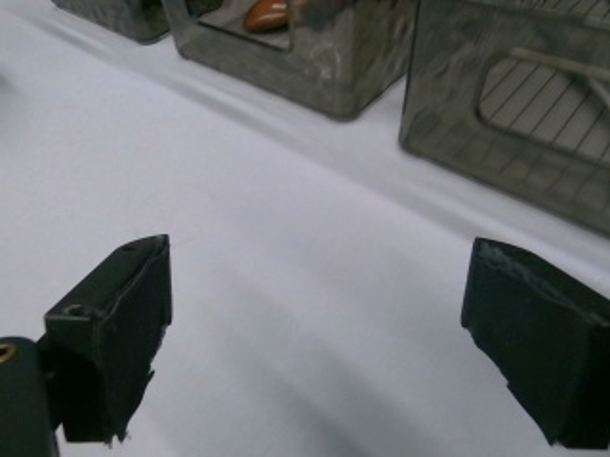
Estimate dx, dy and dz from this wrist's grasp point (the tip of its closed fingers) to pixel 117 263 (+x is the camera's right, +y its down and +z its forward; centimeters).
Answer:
(-3.7, 0.0, -3.6)

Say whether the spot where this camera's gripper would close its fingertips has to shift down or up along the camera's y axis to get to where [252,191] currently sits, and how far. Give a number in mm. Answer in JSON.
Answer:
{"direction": "up", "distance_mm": 24}

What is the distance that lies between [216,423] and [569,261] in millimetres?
141

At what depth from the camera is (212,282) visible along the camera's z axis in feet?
0.55

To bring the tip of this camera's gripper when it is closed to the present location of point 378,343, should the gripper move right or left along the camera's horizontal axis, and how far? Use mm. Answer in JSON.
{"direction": "right", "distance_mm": 24}

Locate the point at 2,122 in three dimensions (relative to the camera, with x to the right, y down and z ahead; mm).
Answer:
(-195, -68, 252)

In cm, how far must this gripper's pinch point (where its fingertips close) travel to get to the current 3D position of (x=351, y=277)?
5.6

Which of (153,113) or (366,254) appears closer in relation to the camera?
(366,254)

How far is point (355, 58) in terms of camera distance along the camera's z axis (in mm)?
199

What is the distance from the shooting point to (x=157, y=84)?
0.27m

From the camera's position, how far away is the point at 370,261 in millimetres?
168

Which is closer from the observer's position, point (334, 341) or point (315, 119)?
point (334, 341)

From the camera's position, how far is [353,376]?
0.14m

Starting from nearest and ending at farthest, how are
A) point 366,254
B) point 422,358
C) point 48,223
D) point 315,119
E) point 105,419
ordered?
point 105,419 → point 422,358 → point 366,254 → point 48,223 → point 315,119

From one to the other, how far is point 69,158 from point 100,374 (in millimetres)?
201

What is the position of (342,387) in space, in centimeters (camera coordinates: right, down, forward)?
(1.2, 5.2, 13.7)

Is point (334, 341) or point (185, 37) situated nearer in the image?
point (334, 341)

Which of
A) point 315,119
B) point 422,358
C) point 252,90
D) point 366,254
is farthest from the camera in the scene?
point 252,90

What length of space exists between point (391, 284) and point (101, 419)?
118 mm

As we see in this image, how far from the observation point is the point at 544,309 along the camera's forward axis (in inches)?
2.95

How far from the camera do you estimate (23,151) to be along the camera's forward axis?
0.759ft

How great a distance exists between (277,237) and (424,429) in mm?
90

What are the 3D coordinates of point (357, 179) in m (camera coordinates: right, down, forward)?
(0.024, -0.023, 0.198)

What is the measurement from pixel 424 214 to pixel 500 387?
74 mm

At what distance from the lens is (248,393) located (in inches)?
5.41

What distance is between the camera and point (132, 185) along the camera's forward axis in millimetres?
206

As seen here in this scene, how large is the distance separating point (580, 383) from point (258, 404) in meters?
0.10
